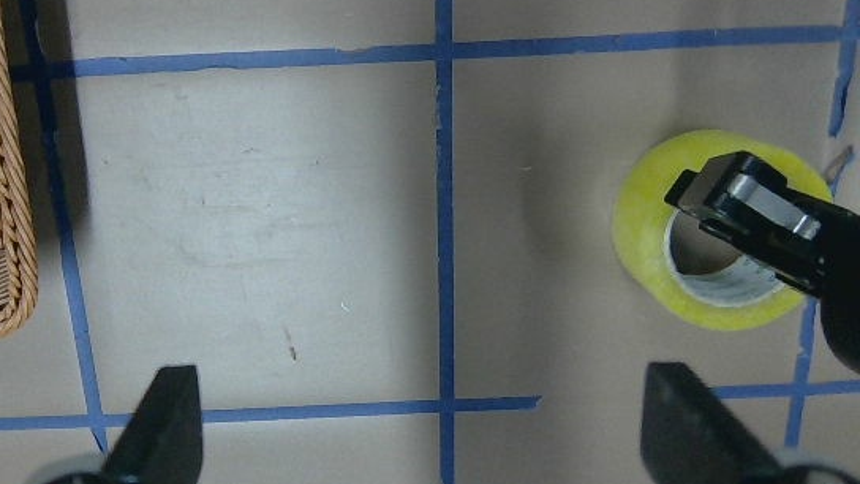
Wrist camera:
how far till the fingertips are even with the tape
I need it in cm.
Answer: About 26.3 cm
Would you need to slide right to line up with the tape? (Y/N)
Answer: Y
